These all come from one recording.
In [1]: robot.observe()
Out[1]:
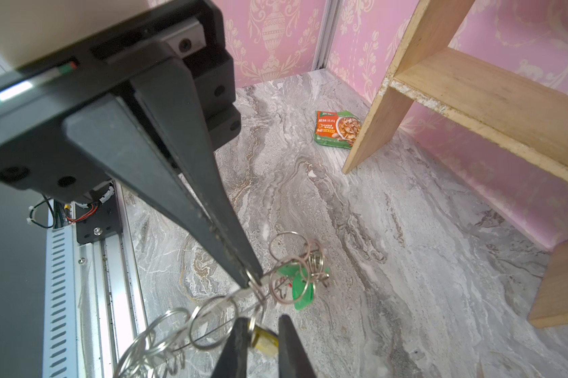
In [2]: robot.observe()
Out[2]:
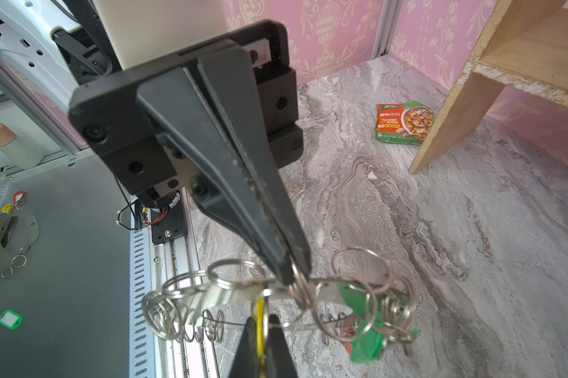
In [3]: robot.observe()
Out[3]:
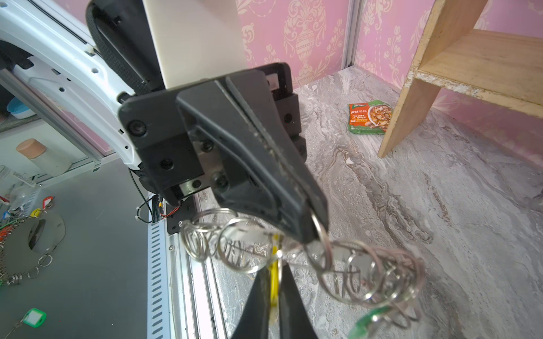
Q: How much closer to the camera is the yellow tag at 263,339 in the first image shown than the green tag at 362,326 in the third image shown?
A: 0.211 meters
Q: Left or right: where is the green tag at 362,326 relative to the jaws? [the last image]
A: Right
